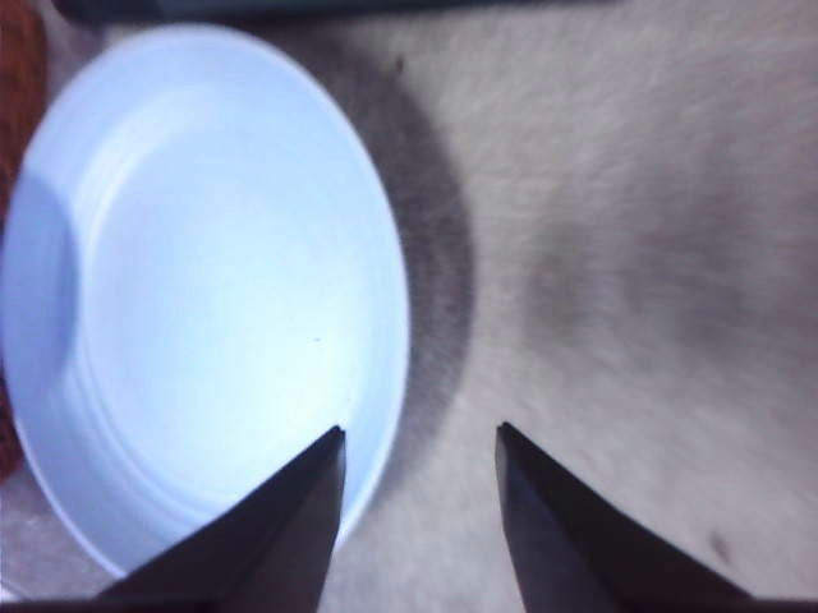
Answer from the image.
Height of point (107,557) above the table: 0.026 meters
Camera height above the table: 0.165 meters
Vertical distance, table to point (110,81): 0.018 meters
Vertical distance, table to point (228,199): 0.000 meters
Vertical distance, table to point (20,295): 0.020 meters
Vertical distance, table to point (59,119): 0.022 meters
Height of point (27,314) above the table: 0.019 meters
